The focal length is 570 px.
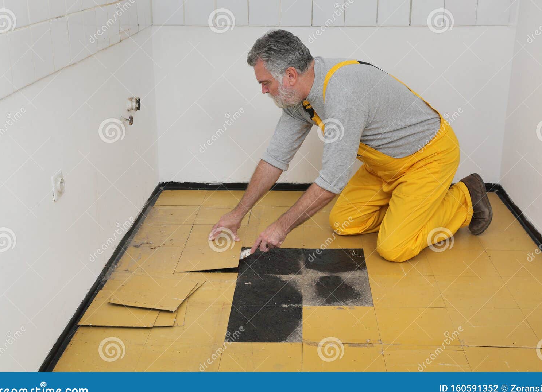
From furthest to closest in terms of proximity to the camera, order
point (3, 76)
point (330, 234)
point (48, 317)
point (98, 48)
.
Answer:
point (330, 234), point (98, 48), point (48, 317), point (3, 76)

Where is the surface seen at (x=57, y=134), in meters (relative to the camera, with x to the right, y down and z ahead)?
(-0.70, -0.20, 1.87)

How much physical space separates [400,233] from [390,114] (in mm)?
516

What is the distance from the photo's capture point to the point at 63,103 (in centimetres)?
191

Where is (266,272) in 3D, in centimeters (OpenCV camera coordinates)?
(-2, 32, 238)

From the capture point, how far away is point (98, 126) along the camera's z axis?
7.45 ft

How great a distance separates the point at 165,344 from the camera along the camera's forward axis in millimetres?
1927

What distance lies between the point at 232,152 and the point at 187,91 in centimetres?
42

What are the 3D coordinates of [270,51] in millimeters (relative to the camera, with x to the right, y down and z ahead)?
(-2, -506, 1991)

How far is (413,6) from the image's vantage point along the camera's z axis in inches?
113

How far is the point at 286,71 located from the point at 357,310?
0.91 m

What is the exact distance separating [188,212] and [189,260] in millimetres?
556

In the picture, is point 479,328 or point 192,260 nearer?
point 479,328

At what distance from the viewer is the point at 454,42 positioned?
291 centimetres

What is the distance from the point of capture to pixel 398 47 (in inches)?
116

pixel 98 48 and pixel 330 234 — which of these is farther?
pixel 330 234

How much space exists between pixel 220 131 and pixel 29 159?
1.56 metres

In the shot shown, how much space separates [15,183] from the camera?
1.58 metres

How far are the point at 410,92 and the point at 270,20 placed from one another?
0.93 metres

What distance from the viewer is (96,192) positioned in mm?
2257

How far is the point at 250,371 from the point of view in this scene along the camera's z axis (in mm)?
1794

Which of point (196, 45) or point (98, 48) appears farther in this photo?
point (196, 45)

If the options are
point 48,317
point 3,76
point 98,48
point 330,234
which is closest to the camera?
point 3,76
